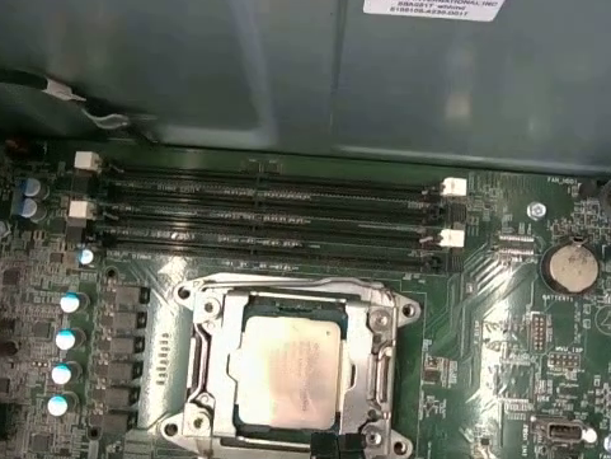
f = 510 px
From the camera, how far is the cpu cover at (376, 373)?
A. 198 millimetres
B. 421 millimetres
A
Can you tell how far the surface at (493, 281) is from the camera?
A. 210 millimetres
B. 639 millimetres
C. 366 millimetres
A
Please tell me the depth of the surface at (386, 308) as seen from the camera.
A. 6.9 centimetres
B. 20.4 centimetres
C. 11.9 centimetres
B
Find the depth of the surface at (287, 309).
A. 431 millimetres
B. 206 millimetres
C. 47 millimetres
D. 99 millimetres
B
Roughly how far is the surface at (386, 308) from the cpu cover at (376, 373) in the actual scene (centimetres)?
2.6 centimetres
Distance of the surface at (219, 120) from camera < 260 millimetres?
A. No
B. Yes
B
